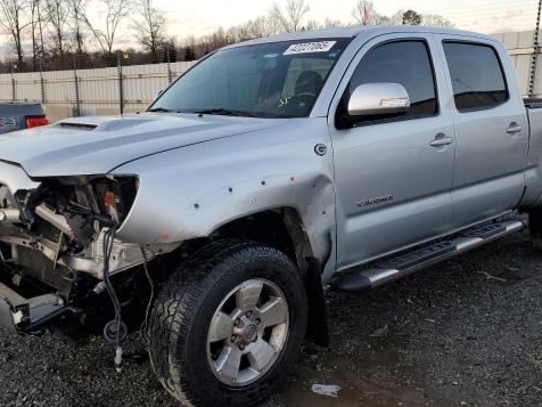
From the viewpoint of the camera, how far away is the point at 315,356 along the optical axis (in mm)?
3614

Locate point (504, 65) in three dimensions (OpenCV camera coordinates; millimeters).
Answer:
(1908, -1122, 4844)

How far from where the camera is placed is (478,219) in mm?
4536

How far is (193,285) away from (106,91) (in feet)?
66.0

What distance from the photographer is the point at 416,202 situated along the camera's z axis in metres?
3.81

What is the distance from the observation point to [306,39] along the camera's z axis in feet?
12.7

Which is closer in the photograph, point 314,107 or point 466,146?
point 314,107

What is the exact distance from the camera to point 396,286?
4811 mm

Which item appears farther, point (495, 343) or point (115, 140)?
point (495, 343)

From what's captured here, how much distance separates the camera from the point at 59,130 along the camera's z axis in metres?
3.31

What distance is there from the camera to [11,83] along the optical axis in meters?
28.7

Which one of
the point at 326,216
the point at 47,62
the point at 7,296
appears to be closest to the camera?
the point at 7,296

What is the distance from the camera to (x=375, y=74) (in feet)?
12.0

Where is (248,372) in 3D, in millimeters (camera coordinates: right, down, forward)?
(-114, 862, 2976)

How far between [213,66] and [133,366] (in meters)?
2.17

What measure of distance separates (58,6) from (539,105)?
55.9 m

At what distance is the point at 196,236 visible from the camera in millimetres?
2597

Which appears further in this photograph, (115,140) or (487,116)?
(487,116)

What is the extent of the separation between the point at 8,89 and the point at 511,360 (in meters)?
30.3

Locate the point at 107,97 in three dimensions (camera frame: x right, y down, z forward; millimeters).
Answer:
(-5921, -3830, 21426)

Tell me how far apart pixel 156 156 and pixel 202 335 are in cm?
83

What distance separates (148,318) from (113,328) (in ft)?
0.61

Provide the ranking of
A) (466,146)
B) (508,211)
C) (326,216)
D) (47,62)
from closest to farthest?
(326,216), (466,146), (508,211), (47,62)
